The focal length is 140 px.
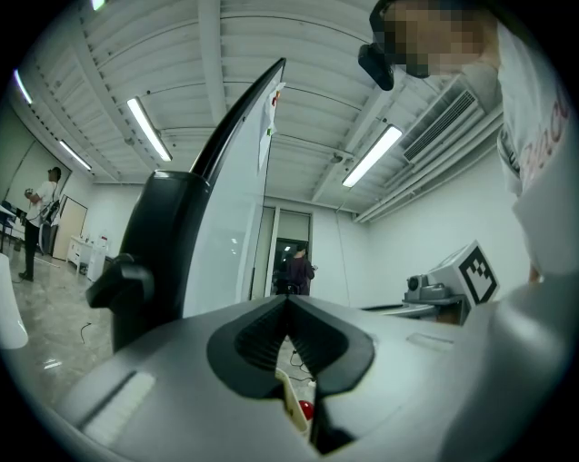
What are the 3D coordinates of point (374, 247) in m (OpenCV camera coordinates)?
(1.888, 0.363, 2.745)

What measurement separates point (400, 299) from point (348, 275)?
1.08 metres

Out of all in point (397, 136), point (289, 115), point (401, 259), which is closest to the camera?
point (397, 136)

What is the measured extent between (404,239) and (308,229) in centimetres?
186.2

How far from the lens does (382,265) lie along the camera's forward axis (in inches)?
97.22

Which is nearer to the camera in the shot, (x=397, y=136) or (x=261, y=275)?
(x=397, y=136)

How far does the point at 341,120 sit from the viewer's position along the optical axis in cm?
128.3

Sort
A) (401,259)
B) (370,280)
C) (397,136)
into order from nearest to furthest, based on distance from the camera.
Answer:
(397,136) < (401,259) < (370,280)

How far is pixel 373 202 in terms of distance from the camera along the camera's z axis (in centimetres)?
272.1

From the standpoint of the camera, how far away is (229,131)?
0.09 metres

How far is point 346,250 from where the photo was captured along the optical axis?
2772mm

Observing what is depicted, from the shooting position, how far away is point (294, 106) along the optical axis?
119.6 cm

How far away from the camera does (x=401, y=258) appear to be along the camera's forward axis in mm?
2058

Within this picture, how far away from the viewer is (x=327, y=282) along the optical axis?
98.83 inches

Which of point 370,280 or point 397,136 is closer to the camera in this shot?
point 397,136

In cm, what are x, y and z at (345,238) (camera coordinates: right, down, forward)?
(122.5, 15.9, 285.8)

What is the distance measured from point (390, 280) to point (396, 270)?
9.09 inches

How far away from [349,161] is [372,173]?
0.52m

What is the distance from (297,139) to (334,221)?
1.97 meters

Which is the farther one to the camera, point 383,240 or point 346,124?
point 383,240

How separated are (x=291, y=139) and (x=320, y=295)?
2.57 m

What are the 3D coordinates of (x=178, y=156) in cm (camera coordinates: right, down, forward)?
(-194.3, -131.2, 183.5)

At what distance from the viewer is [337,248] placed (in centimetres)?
275.8
